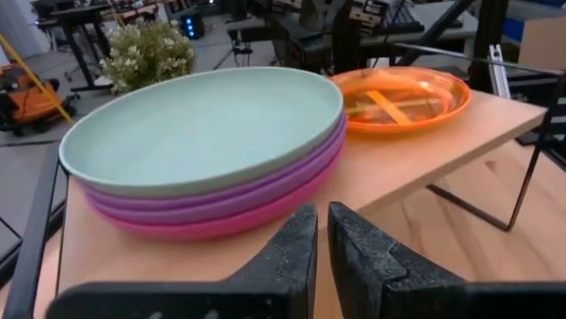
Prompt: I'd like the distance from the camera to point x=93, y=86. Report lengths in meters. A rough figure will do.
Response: 4.01m

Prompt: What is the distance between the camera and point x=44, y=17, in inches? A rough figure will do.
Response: 144in

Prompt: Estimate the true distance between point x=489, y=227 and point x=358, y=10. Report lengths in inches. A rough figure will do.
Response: 14in

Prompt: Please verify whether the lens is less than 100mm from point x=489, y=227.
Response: Nope

